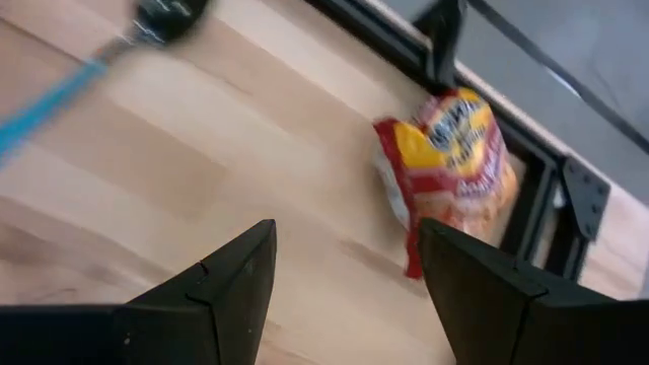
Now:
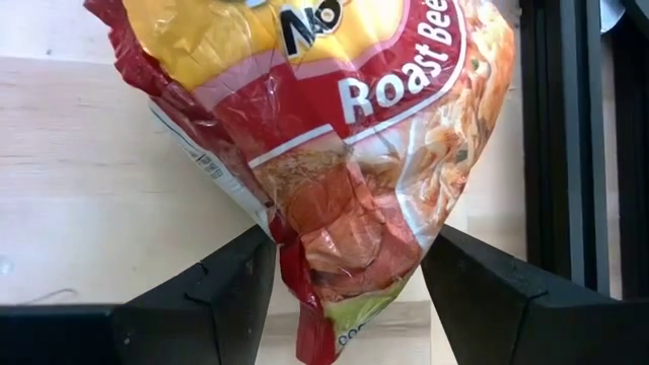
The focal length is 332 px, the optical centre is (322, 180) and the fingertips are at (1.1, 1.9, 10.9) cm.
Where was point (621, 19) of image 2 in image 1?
[564, 206]
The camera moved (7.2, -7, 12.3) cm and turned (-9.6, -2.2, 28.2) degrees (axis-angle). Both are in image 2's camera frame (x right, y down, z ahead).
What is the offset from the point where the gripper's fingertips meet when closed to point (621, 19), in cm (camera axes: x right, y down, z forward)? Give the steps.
Match in image 1: (564, 206)
Lens distortion: too large to triangulate
Estimated depth ≈ 15.3 cm
Right of the camera = (x - centre x) · depth / focal length = (621 - 322) · 15.3 / 332 = 13.8 cm
Down from the camera = (y - centre y) · depth / focal length = (19 - 180) · 15.3 / 332 = -7.4 cm
Offset = (right, down, depth) - fingertips = (13.8, -7.4, 15.3) - (1.1, 1.9, 10.9) = (12.7, -9.3, 4.4) cm
If I closed now, would that point be between the fingertips? no
